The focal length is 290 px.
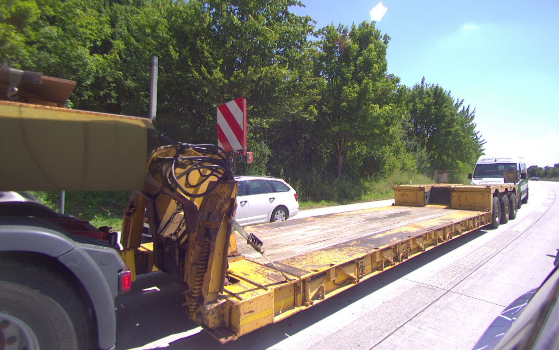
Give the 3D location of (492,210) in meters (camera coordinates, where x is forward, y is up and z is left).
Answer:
(7.72, -1.00, -5.79)

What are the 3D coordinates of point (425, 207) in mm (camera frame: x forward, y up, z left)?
(8627, -1019, -4471)

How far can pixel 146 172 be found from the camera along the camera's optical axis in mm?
2112

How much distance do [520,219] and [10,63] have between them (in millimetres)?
12581

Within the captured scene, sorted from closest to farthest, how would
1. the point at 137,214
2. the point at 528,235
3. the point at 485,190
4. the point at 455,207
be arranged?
the point at 137,214 → the point at 528,235 → the point at 485,190 → the point at 455,207

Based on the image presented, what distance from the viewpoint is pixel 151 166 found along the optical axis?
205 cm

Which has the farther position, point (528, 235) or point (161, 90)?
point (528, 235)

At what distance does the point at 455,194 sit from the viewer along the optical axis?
8.51m

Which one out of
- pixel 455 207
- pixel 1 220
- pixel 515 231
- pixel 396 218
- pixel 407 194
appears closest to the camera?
pixel 1 220

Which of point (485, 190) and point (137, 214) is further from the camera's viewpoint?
point (485, 190)

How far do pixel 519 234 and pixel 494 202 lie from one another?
3.37 feet

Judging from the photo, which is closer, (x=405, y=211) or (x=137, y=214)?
(x=137, y=214)

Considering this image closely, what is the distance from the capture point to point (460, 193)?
847cm

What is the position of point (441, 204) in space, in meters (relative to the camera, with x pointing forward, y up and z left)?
(8.89, -0.98, -5.11)

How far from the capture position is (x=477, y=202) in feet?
26.7

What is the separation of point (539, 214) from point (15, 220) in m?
14.7

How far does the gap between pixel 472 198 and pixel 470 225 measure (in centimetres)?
216

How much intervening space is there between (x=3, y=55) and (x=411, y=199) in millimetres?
9993

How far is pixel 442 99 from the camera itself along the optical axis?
34.2 meters

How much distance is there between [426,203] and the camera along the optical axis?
917 cm

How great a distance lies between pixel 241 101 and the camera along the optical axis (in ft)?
8.07

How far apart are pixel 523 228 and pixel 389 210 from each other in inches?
155

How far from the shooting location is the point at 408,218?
6.11m
